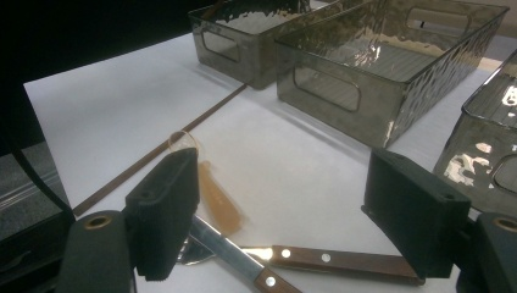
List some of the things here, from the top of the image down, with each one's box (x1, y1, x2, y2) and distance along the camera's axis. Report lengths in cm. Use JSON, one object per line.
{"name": "clear gray plastic bin", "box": [277, 0, 508, 148], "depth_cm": 36.8}
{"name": "clear gray plastic bin", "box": [189, 0, 361, 89], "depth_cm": 33.7}
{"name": "clear gray plastic bin", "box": [434, 51, 517, 216], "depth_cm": 18.4}
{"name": "wooden handled knife", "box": [190, 216, 301, 293], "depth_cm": 16.8}

